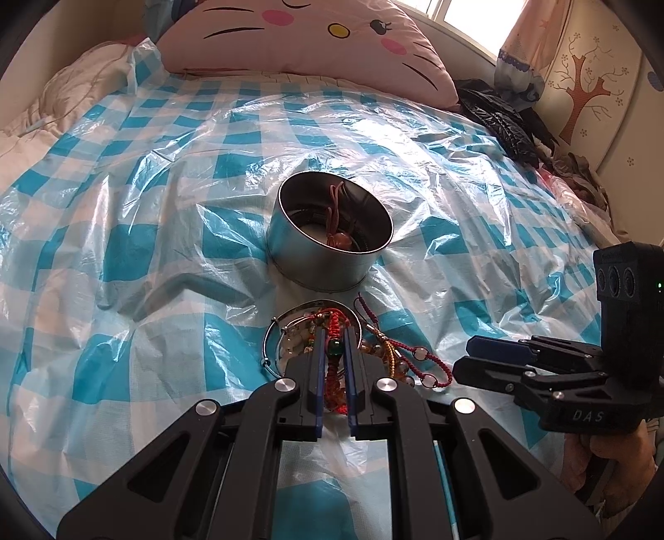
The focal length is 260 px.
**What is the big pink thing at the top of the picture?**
A pillow with a cartoon face

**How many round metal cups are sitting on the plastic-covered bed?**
One

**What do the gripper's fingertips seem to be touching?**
Red beaded jewelry

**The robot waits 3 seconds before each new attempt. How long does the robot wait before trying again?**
3 seconds

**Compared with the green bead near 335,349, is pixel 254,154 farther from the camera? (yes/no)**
Yes.

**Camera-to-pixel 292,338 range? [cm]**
The picture puts pixel 292,338 at a depth of 15.3cm.

